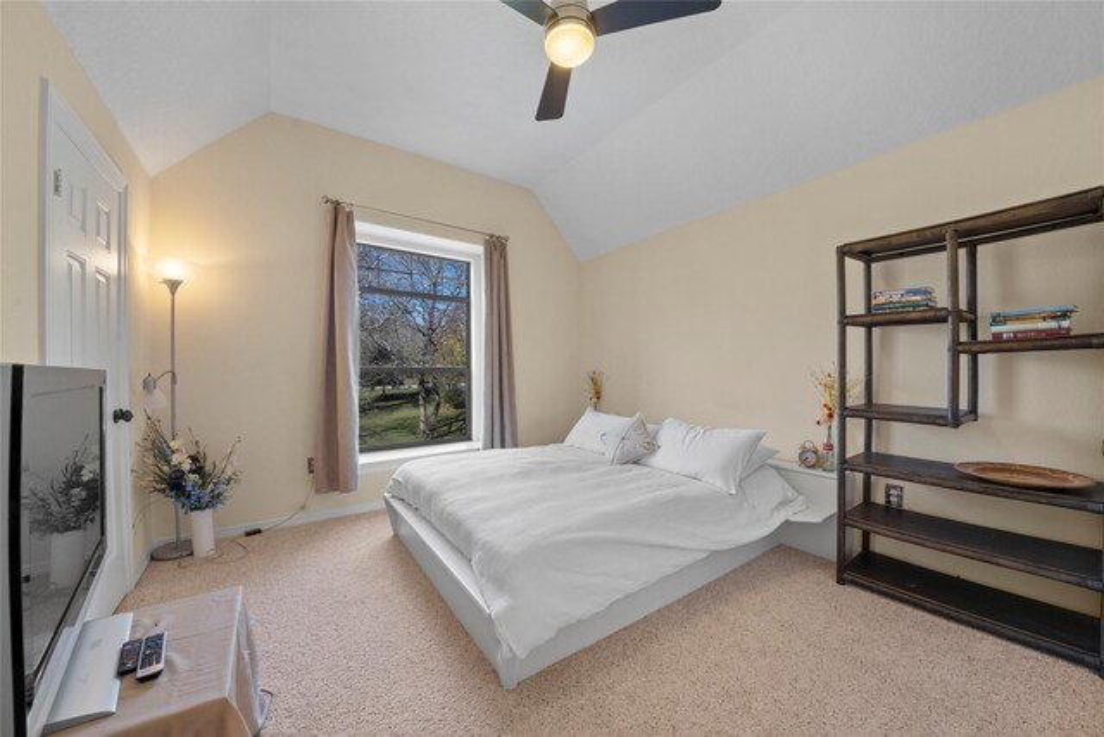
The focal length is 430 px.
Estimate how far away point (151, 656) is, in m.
1.14
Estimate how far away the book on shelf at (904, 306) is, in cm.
223.1
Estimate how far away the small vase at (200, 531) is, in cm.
271.1
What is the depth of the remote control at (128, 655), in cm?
113.7
